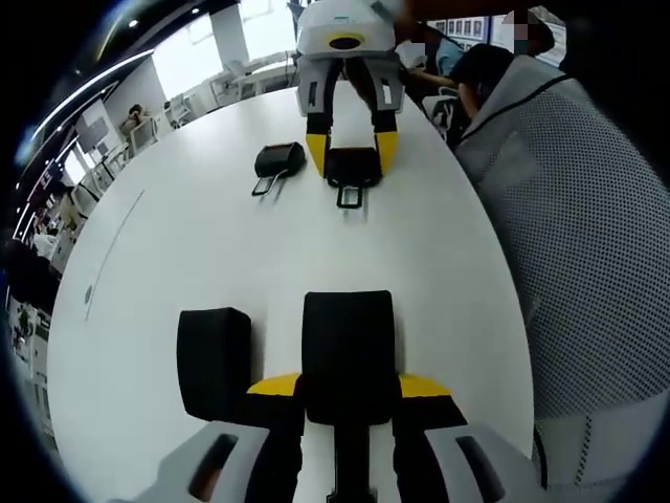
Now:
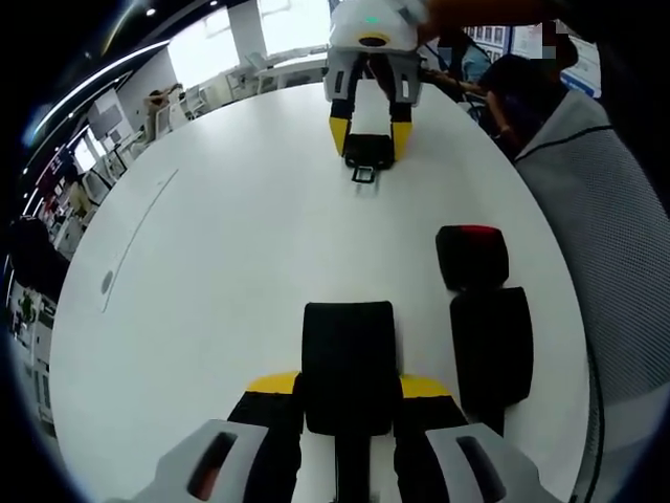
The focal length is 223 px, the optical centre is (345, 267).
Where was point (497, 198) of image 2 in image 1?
[417, 185]
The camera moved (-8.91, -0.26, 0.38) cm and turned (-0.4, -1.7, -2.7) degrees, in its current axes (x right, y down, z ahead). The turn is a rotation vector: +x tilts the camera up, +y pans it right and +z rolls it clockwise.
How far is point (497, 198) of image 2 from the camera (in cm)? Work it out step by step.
Match in image 1: (417, 185)
Lens distortion: too large to triangulate
Depth ≈ 20.2 cm
